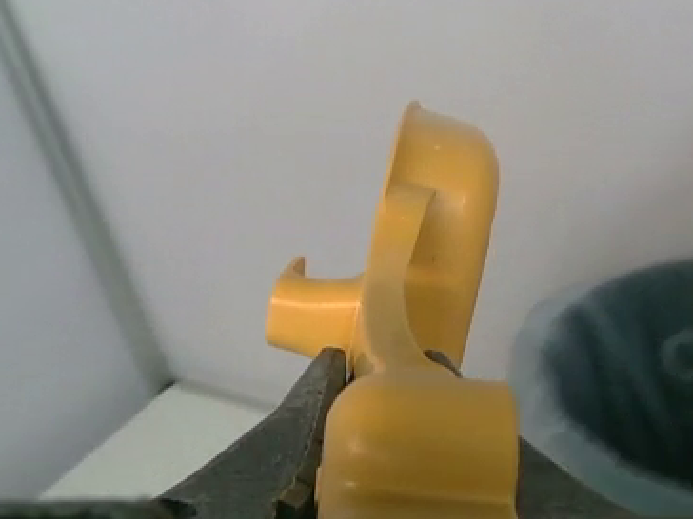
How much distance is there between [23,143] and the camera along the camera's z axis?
35.23 inches

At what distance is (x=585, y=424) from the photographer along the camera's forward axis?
46.9cm

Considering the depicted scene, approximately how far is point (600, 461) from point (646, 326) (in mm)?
170

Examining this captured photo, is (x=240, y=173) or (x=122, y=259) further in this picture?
(x=122, y=259)

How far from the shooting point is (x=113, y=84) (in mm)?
809

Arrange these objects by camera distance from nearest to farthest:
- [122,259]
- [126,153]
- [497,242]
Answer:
[497,242] < [126,153] < [122,259]

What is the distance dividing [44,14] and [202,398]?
1.636 ft

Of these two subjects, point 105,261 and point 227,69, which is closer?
point 227,69

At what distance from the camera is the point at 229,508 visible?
79mm

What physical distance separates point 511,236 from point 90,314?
610mm

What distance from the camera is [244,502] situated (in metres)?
0.080

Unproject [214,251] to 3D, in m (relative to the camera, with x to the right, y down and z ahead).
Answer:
(-0.148, -0.008, 0.850)

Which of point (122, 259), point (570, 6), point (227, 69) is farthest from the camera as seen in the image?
point (122, 259)

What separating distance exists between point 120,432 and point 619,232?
0.693m

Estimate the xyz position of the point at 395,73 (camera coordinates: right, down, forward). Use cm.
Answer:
(3.9, -14.8, 59.3)

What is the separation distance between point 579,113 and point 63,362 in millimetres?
725

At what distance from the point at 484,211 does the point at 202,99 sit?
1.957 feet

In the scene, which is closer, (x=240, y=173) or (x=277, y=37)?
(x=277, y=37)

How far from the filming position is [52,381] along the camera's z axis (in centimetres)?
95.1

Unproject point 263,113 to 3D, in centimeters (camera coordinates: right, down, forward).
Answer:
(-7.6, -13.5, 69.9)

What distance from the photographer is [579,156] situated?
0.536 m

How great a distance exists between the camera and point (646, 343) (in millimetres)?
515

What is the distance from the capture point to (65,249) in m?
0.951
